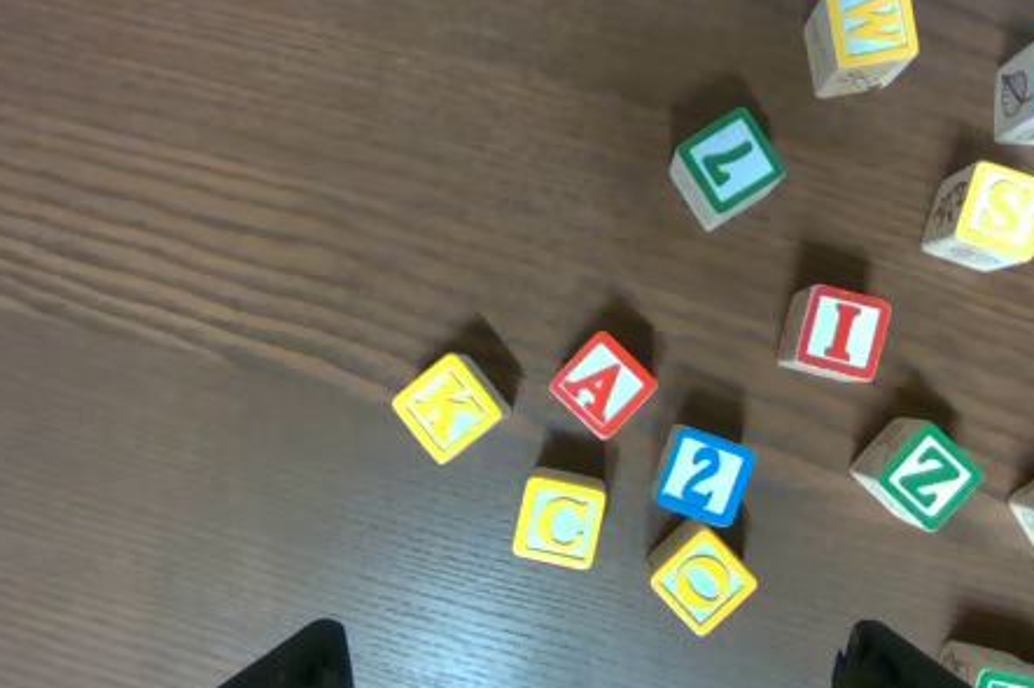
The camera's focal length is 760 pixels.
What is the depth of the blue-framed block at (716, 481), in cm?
27.1
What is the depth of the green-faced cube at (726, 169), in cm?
27.1
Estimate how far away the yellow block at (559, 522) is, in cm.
27.6
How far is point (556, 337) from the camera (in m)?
0.306
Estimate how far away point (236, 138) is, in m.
0.305
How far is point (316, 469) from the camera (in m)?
0.308
